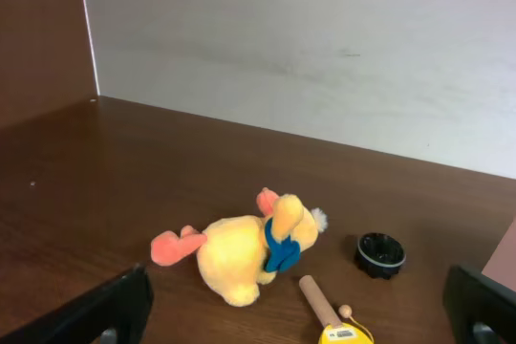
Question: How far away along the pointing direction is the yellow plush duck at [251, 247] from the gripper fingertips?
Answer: 14.0 centimeters

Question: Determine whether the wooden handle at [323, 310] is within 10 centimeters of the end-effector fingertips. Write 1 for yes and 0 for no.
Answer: 0

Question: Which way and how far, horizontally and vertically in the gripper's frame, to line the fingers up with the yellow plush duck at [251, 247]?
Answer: 4.1 centimeters to the left and 10.2 centimeters down

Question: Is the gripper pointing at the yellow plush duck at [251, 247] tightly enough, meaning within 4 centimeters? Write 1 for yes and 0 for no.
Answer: 0

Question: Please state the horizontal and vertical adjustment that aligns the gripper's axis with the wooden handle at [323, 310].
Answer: 2.1 centimeters to the right and 15.6 centimeters down

